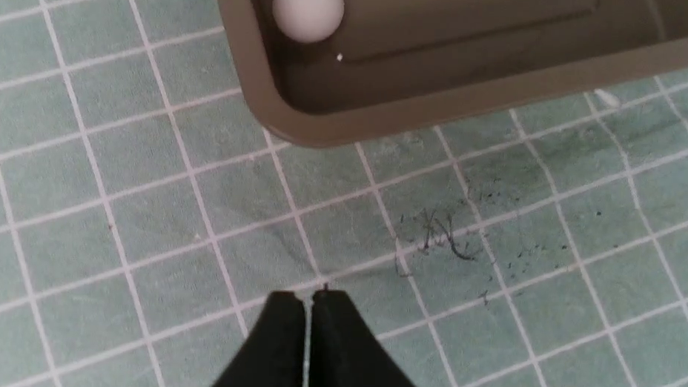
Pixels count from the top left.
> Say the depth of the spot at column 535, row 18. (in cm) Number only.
41.8
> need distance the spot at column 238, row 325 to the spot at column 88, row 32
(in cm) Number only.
18.7
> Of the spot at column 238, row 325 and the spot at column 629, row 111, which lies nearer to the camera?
spot at column 238, row 325
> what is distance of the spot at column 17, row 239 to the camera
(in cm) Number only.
34.2
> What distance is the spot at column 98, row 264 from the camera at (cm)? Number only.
34.7
